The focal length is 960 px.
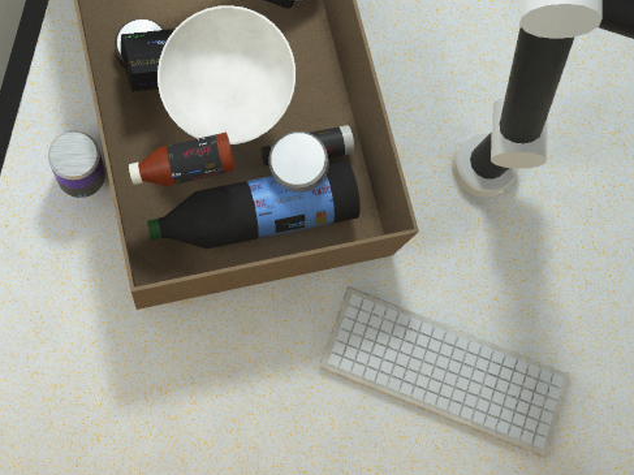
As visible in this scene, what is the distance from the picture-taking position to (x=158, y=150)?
1.307m

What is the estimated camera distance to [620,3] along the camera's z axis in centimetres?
94.8

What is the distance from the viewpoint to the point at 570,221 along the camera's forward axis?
1541mm

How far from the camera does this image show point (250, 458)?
139.4 cm

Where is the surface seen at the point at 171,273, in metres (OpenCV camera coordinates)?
(-0.220, 0.055, 1.432)

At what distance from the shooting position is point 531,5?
92.1 cm

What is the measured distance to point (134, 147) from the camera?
1.465 m

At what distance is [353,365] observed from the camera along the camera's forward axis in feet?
4.692

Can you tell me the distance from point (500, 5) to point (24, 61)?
1.269 meters

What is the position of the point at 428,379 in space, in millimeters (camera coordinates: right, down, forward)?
(165, 210, 1439)

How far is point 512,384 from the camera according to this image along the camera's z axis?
1454 millimetres

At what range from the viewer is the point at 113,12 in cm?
150.8

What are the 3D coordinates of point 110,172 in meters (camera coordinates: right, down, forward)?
(-0.281, -0.088, 1.282)
